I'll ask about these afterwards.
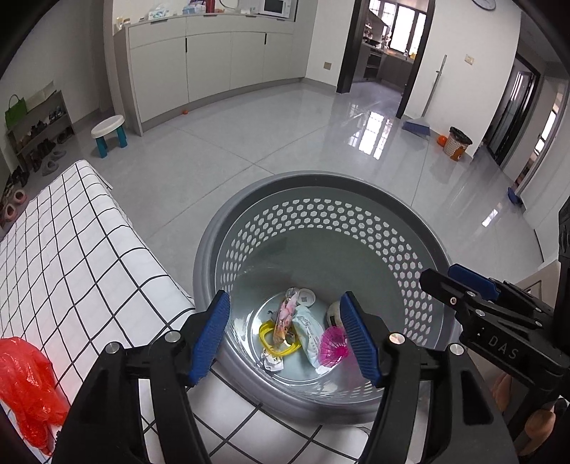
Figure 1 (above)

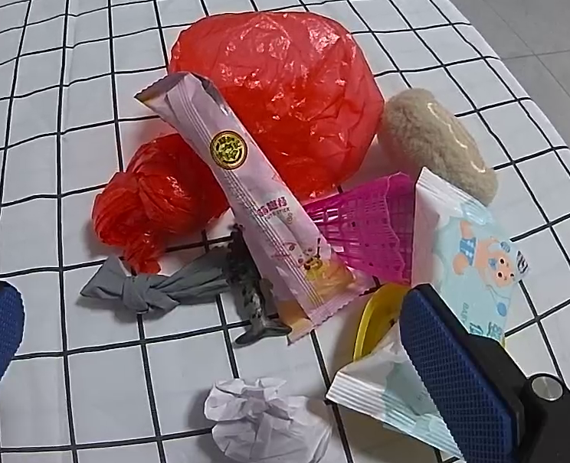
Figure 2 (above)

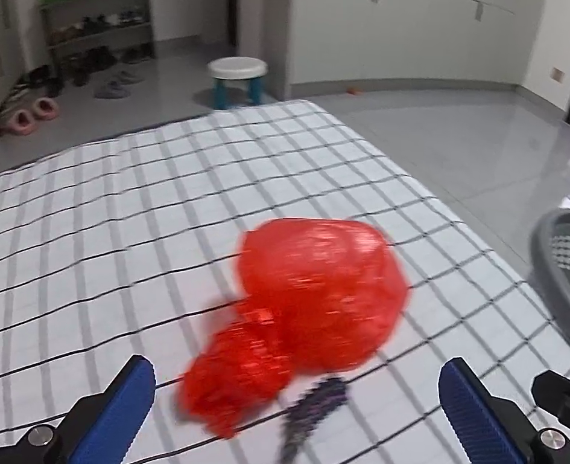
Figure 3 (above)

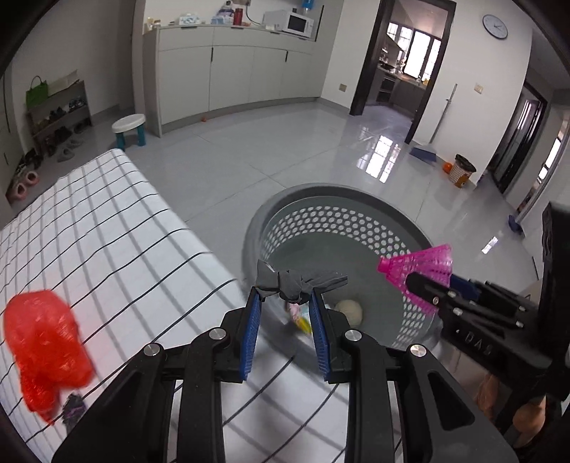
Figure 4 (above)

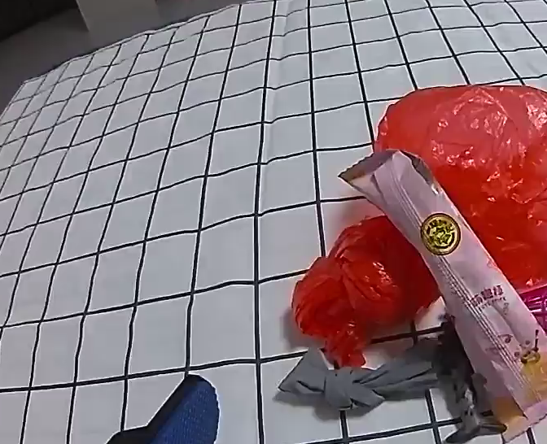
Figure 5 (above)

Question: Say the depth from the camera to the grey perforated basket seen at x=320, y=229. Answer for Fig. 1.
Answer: Roughly 31.7 cm

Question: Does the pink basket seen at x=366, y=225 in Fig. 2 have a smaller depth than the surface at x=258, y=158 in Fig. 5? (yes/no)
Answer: Yes

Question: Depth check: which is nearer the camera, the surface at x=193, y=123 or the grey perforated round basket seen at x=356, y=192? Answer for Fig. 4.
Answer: The grey perforated round basket seen at x=356, y=192

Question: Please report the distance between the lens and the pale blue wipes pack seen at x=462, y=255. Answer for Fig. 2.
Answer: Roughly 18.2 cm

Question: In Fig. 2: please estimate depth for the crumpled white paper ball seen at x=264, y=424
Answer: Roughly 17.3 cm

